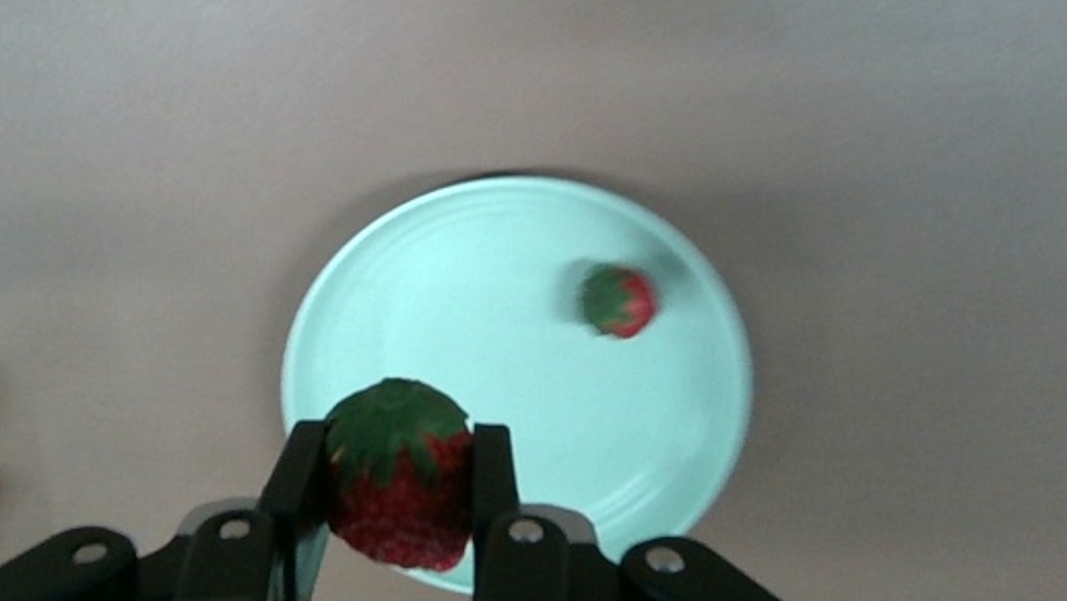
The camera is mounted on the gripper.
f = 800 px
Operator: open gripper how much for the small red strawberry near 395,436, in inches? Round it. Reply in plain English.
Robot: 1 inch, roughly.
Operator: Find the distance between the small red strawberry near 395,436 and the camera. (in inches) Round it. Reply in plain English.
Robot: Its depth is about 6 inches.
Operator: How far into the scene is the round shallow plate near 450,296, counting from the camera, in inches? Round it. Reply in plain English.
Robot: Estimated at 14 inches.
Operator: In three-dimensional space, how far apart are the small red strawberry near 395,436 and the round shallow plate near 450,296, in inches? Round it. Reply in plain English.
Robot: About 8 inches apart.
